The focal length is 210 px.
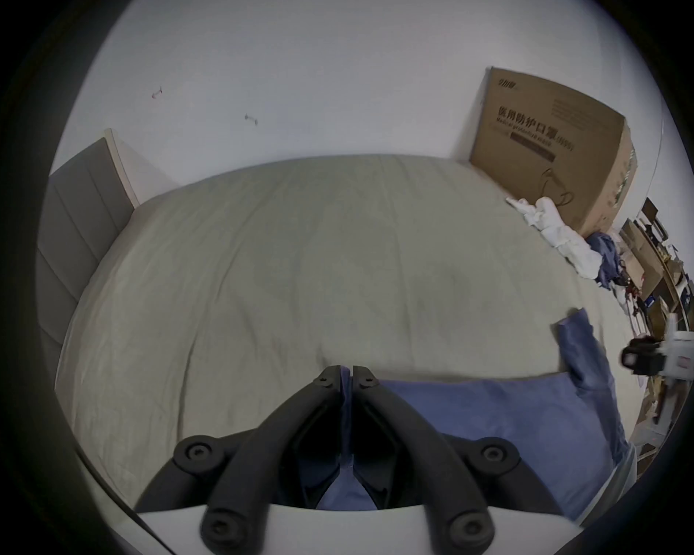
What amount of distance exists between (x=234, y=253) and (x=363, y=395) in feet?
1.07

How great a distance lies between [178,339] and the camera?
0.700 ft

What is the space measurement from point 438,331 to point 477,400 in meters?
0.10

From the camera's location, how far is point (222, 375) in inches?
7.60

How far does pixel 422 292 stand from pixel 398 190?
0.31 metres

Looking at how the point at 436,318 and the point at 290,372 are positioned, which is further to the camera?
the point at 436,318

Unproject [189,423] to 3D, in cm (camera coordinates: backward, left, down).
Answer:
(-14.9, 17.7, 16.4)

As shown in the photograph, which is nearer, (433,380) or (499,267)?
(433,380)

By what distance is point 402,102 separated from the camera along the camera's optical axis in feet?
1.82

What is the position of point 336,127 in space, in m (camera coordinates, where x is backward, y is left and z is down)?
(-0.604, 0.035, -0.523)

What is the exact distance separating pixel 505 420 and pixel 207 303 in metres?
0.41

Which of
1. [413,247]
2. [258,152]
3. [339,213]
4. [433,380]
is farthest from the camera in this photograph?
[258,152]

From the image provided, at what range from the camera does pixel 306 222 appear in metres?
0.37

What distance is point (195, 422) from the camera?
0.498 feet

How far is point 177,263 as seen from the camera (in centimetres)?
30.5

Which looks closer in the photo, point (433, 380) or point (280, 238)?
point (433, 380)

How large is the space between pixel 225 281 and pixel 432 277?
31.0 centimetres

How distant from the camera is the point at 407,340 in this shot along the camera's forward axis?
9.06 inches

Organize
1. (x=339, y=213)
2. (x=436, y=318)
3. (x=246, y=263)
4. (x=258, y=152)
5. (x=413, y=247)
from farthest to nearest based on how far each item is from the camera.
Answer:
(x=258, y=152) > (x=339, y=213) > (x=413, y=247) > (x=246, y=263) > (x=436, y=318)

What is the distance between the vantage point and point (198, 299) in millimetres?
257

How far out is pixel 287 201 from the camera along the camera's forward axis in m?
0.43

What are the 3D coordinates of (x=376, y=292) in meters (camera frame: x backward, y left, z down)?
(-0.274, -0.039, 0.020)

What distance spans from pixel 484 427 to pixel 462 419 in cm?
3.2
